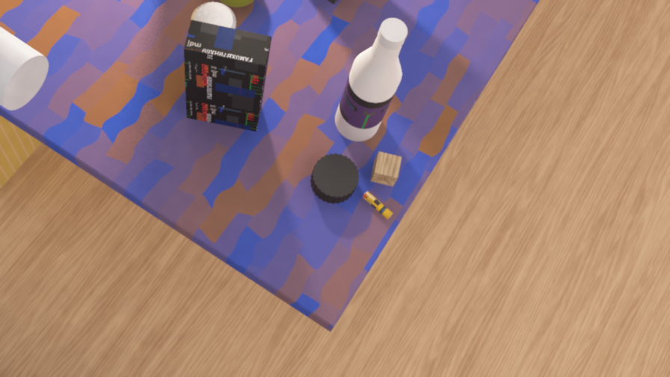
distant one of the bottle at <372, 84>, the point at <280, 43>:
The point at <280, 43>
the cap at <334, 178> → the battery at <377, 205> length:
66 mm
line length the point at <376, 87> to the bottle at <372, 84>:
7 mm
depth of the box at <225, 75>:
944 mm
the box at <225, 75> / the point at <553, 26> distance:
1280 mm
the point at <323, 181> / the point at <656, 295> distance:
1073 mm
